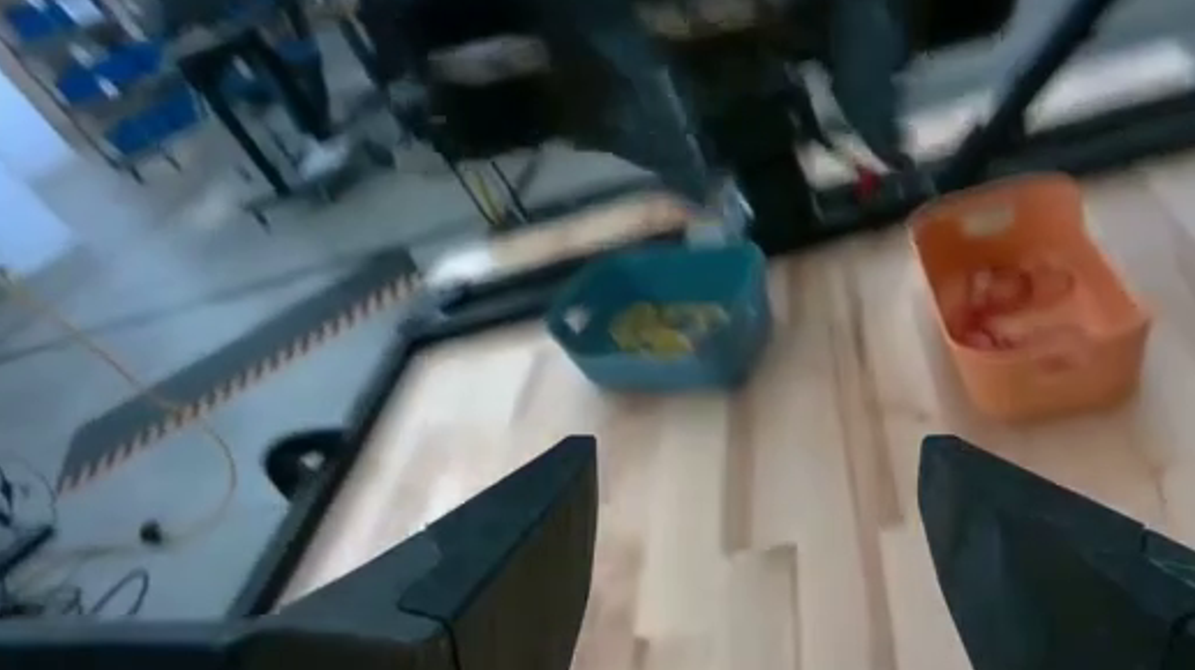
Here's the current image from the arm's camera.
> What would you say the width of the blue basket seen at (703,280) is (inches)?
around 6.5 in
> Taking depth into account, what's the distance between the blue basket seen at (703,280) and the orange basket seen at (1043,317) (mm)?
around 241 mm
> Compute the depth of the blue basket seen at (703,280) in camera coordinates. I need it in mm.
around 577 mm
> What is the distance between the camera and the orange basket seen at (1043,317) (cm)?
around 46.1 cm
